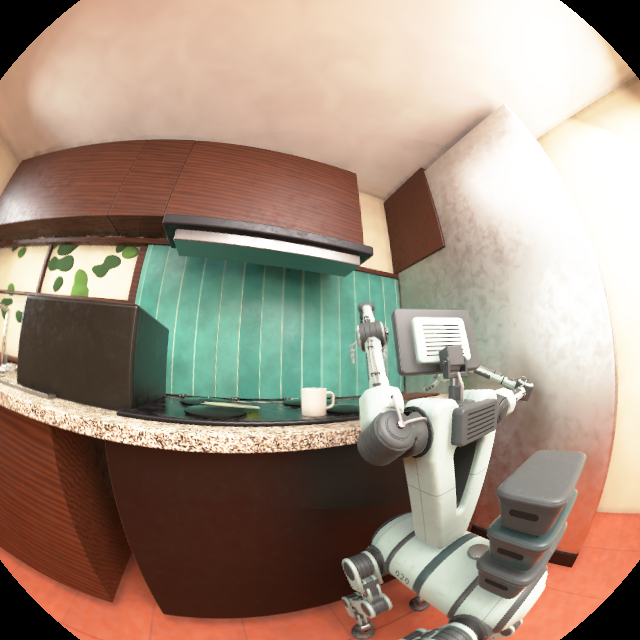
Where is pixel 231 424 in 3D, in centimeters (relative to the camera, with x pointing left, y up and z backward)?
(25.9, -30.6, -62.8)

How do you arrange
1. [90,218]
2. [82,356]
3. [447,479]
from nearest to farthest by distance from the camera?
[447,479], [82,356], [90,218]

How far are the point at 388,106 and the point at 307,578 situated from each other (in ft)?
8.26

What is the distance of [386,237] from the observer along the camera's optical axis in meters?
2.04

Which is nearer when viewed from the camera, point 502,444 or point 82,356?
point 82,356

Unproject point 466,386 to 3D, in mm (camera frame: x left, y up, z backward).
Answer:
(-870, -395, -1213)

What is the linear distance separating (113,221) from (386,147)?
2005mm

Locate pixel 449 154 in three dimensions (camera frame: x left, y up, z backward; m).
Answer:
(-0.969, 1.239, -1.323)

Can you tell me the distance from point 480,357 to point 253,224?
1.39 metres

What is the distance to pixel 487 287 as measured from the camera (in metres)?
1.13

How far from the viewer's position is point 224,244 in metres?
1.01

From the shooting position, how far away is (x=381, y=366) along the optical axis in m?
0.57

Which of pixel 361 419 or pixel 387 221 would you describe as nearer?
pixel 361 419

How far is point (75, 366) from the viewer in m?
0.49

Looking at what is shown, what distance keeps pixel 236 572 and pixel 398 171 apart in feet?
8.80

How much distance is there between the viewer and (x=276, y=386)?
137.9 cm

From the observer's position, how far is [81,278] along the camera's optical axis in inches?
40.25

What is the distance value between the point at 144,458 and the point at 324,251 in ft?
3.80

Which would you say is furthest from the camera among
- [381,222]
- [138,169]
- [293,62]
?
[381,222]

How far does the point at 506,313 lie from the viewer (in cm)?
101.0

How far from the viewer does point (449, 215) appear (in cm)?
139.5

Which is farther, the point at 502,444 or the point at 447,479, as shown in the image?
the point at 502,444

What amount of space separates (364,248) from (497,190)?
92.7 cm
